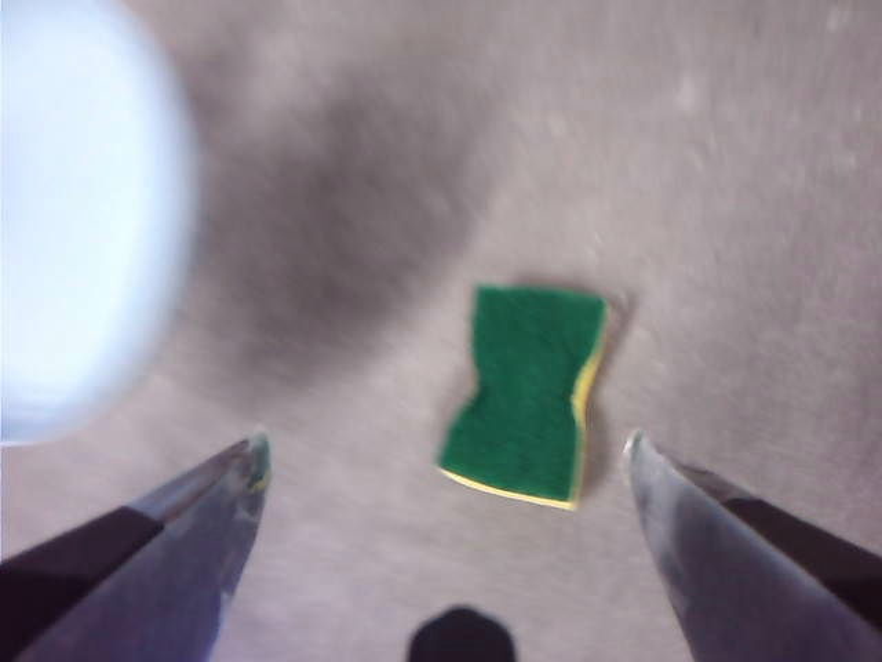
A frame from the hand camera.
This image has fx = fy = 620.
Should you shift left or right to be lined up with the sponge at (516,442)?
right
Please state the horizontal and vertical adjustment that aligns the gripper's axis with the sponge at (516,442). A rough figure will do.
3 cm right / 8 cm down
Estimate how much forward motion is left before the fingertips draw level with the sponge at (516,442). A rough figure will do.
14 cm
